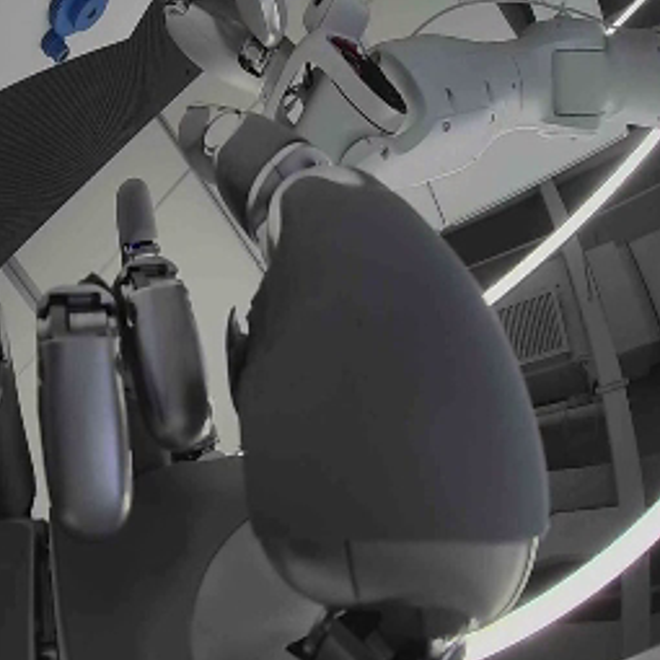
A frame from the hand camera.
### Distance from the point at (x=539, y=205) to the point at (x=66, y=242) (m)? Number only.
3.154

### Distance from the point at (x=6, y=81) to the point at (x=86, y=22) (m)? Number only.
0.084

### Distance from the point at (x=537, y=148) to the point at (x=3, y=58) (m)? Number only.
1.848

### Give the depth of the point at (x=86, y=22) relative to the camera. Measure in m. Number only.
0.185

